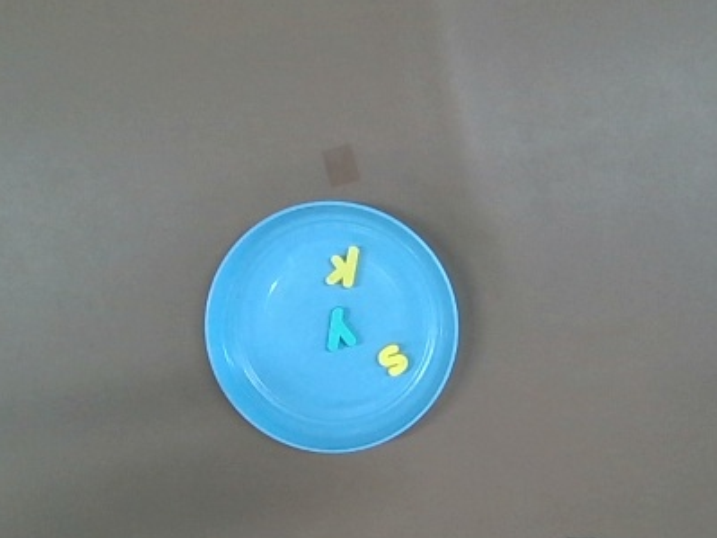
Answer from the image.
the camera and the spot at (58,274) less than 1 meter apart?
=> Yes.
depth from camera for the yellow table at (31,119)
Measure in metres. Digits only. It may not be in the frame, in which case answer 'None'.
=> None
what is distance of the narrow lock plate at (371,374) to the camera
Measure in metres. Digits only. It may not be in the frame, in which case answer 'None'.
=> None
